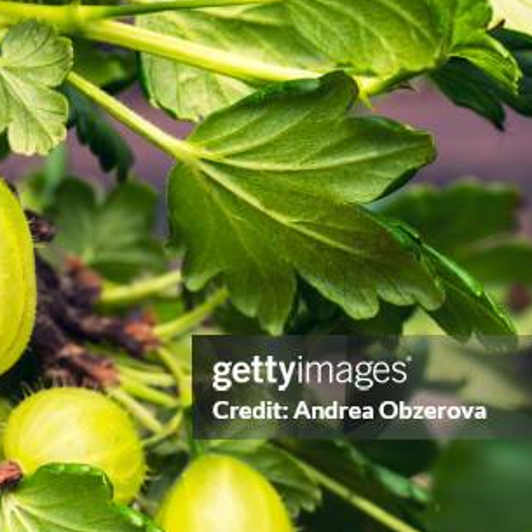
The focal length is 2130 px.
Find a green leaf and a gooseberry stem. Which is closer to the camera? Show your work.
Green leaf: at (299, 204), depth ≈ 23.7 cm
Gooseberry stem: at (398, 525), depth ≈ 26.7 cm
Comparison: 23.7 < 26.7
Answer: green leaf
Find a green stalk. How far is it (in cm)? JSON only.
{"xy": [143, 37], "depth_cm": 24.1}
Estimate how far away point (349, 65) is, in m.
0.23
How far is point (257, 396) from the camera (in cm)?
26.9
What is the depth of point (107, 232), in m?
0.34
